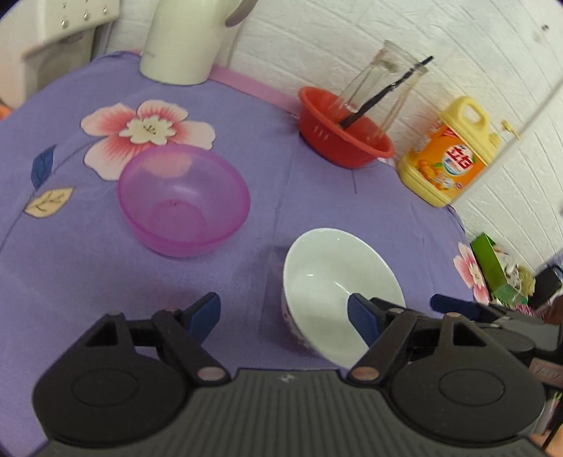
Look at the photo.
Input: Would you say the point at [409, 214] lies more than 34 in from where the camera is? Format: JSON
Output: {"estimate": false}
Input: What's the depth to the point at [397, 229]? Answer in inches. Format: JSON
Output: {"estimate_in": 14.7}
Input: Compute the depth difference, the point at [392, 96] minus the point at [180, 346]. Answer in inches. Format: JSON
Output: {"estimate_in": 10.7}
